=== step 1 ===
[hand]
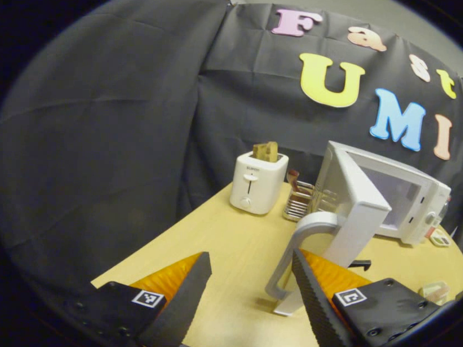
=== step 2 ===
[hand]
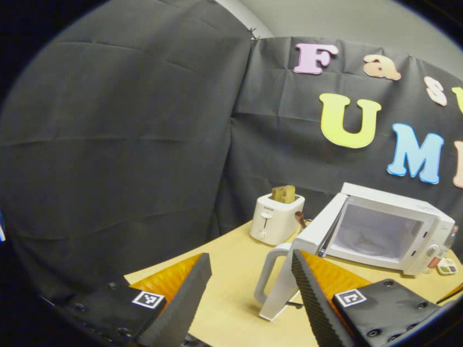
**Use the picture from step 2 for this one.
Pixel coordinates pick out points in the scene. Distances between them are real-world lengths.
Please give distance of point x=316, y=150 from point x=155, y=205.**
86.8 cm

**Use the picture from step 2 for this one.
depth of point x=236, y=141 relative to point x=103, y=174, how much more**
52.3 cm

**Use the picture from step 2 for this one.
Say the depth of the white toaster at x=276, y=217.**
56.4 cm

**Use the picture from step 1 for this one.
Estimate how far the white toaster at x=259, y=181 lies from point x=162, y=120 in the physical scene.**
53.3 cm

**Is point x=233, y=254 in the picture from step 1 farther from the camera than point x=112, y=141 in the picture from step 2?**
No

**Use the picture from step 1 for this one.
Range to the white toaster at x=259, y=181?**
49.2 cm

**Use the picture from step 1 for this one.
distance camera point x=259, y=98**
79.5 cm

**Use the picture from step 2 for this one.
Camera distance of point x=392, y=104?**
59.8 cm

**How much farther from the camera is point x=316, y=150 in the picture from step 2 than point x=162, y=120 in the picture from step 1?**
14.9 cm

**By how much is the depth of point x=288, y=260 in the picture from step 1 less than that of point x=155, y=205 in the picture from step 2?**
59.4 cm

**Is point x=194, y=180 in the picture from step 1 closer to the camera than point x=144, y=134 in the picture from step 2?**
No

